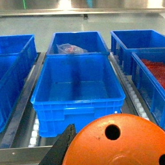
depth of the orange cap at 125,156: 62mm
depth of the point at 44,97: 777mm
depth of the point at 139,61: 879mm
depth of the point at 87,80: 1018mm
depth of the point at 100,112: 616mm
depth of the point at 6,107: 749mm
